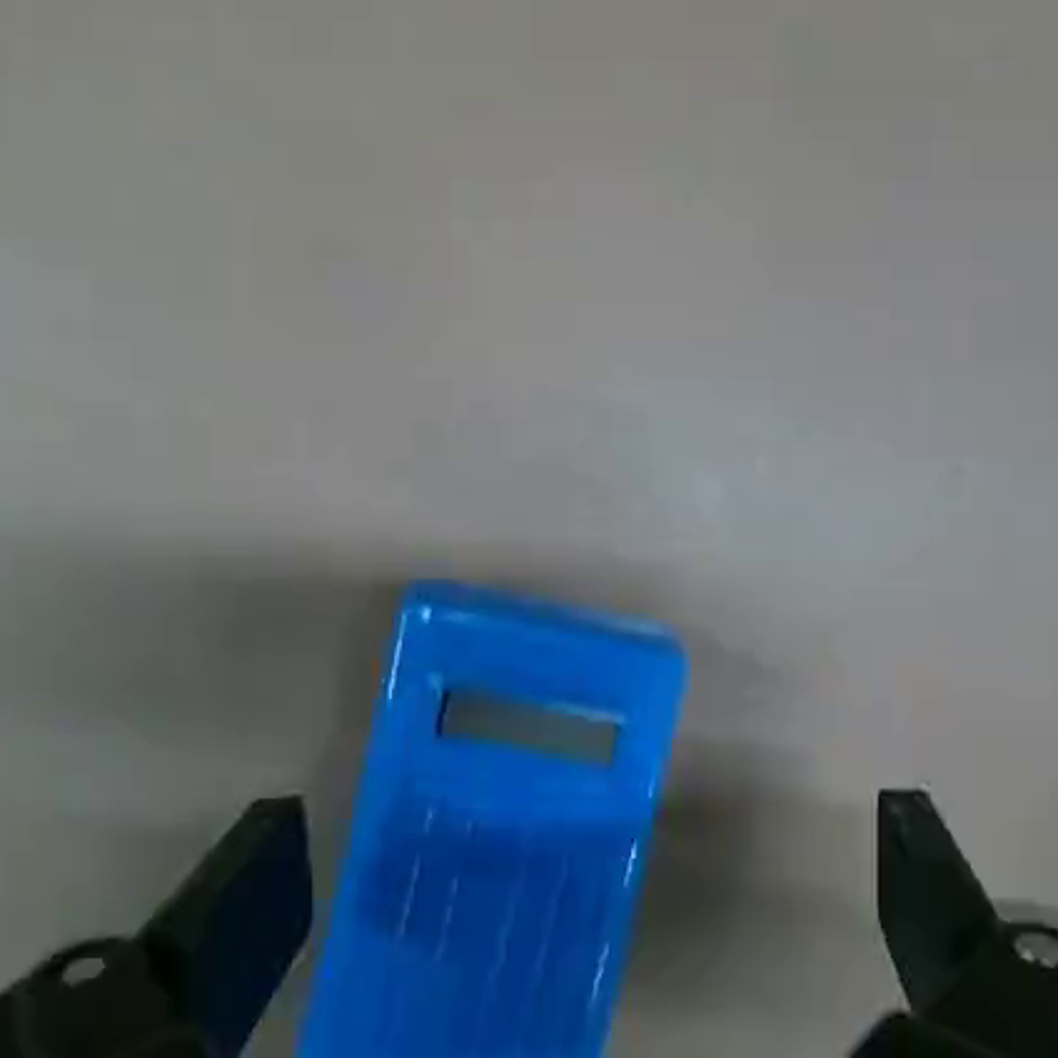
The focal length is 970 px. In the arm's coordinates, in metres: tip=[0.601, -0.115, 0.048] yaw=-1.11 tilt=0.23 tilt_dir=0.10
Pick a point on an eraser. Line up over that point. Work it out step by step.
Eraser: at (497, 847)
Spot straight below the gripper: (600, 792)
Offset right in the image ≈ -0.017 m
Offset up in the image ≈ -0.009 m
Image right, in the arm's axes = (cos(yaw), sin(yaw)) = (cos(-1.11), sin(-1.11)) = (0.445, -0.896)
Image up, in the arm's axes = (-sin(yaw), cos(yaw)) = (0.896, 0.445)
Move = offset right * image right + offset up * image up = -0.017 * (0.445, -0.896) + (-0.009) * (0.896, 0.445) = (-0.016, 0.011) m
New position = tip + move = (0.601, -0.115) + (-0.016, 0.011) = (0.585, -0.104) m
Distance to move = sqrt((-0.016)^2 + 0.011^2) = 0.019 m
Already lined up (within 0.02 m)? 0.019 < 0.02, so yes
